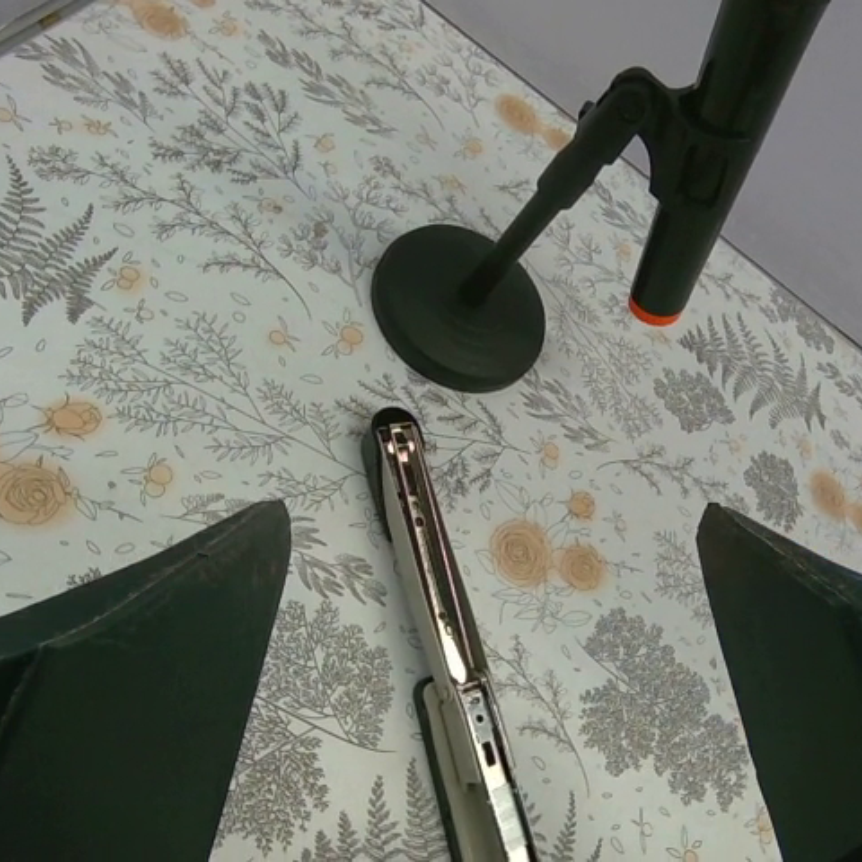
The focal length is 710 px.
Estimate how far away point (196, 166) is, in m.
0.40
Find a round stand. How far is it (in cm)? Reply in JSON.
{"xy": [473, 349], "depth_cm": 42.2}
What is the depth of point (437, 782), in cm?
32.9
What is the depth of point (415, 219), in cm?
46.1
